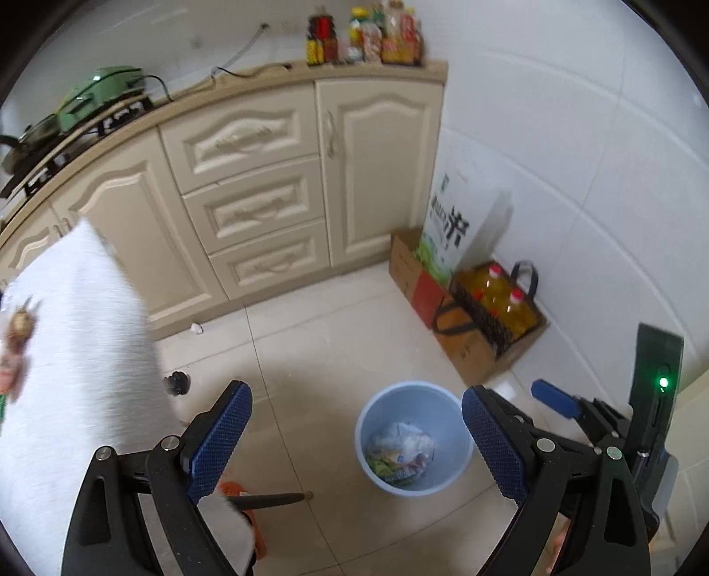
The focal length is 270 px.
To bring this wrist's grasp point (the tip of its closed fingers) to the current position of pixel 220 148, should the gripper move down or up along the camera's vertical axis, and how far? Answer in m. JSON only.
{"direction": "up", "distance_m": 0.425}

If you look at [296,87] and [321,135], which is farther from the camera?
[321,135]

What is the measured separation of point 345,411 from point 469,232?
699mm

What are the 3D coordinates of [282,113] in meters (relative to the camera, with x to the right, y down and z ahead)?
(-0.179, -0.478, 0.572)

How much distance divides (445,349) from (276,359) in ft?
2.064

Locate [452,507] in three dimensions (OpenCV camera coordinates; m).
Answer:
(0.307, 0.634, 0.676)

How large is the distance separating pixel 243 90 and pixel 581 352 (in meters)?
1.135

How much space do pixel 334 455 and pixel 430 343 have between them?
536mm

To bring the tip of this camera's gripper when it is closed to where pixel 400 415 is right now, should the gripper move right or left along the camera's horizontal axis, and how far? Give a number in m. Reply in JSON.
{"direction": "right", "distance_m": 0.139}

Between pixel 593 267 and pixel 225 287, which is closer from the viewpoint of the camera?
pixel 593 267

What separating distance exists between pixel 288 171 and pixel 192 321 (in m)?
0.713

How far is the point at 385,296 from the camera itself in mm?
1174

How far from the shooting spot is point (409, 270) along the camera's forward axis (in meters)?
1.100

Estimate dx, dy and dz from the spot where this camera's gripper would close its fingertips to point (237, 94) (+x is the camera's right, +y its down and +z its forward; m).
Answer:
(-0.272, -0.527, 0.351)

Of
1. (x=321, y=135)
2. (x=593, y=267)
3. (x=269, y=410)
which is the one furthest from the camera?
(x=269, y=410)

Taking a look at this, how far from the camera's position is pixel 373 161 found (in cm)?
79.8

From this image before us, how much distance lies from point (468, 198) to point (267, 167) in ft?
1.979

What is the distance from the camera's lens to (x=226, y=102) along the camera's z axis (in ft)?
1.595

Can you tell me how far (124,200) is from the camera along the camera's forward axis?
1.690 feet

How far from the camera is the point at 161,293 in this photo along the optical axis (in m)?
0.786

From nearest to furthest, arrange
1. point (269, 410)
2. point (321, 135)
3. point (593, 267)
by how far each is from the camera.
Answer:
point (593, 267), point (321, 135), point (269, 410)

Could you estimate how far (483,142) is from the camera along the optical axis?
70.9cm

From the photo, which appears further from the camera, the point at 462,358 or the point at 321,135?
the point at 462,358

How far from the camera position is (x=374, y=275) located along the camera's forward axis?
1.241 m

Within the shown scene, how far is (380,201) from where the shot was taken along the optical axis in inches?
36.84

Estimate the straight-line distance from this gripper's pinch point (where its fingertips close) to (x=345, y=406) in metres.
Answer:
0.831

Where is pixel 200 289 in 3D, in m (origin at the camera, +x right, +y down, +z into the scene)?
(-0.524, -0.054, 0.860)
